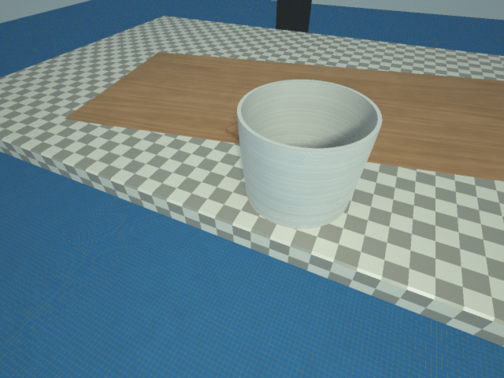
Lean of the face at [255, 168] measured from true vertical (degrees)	3
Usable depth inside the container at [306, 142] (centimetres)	8
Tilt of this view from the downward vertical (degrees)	46
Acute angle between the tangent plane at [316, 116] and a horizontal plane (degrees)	87
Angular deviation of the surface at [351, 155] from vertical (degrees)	1
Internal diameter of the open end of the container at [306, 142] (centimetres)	10
